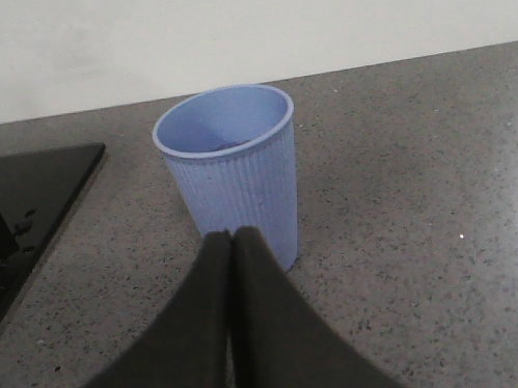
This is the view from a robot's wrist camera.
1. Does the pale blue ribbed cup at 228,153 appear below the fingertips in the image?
no
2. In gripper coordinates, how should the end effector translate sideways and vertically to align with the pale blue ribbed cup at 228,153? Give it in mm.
left 3 mm, down 30 mm
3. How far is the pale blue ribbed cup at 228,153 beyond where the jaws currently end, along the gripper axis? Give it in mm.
135 mm
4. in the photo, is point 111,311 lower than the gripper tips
yes
